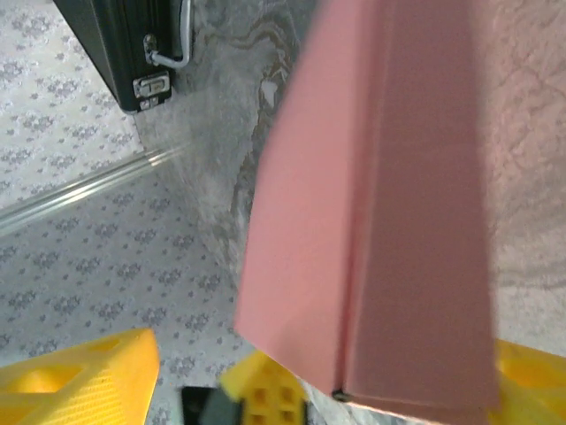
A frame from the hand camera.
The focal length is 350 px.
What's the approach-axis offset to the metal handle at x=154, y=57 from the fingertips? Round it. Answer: 12 inches.
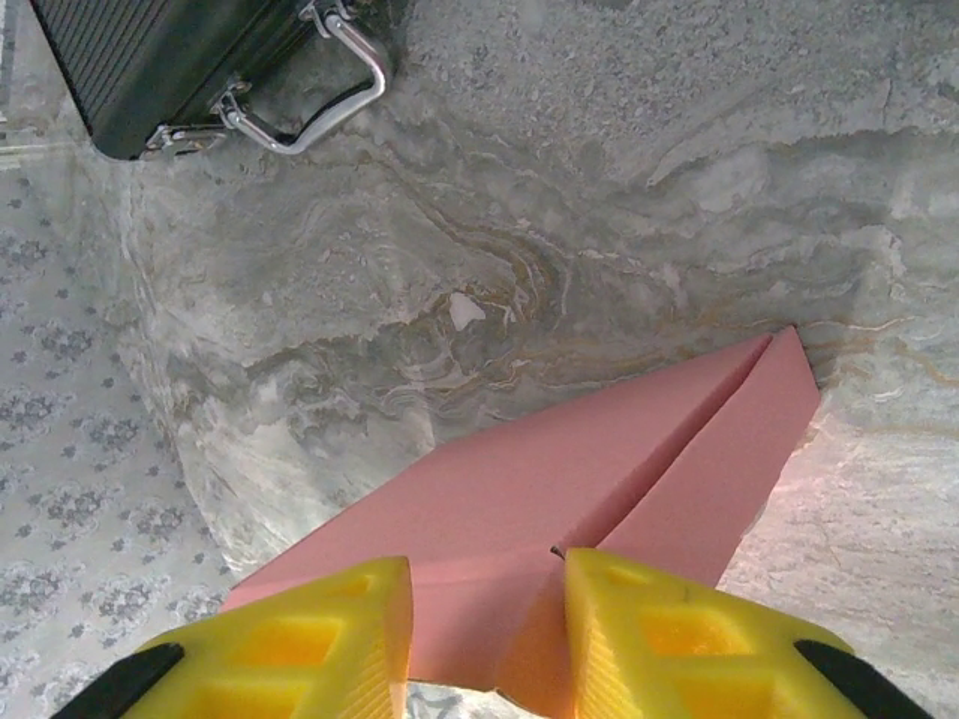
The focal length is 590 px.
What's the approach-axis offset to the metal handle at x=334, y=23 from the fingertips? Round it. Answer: 8 inches.
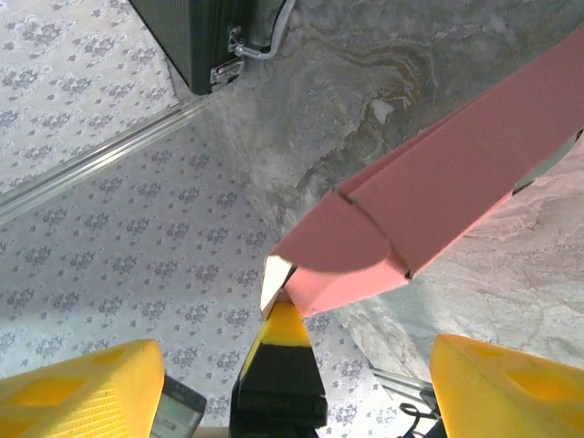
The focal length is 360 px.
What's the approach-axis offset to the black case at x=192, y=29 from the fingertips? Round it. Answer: 11 inches.
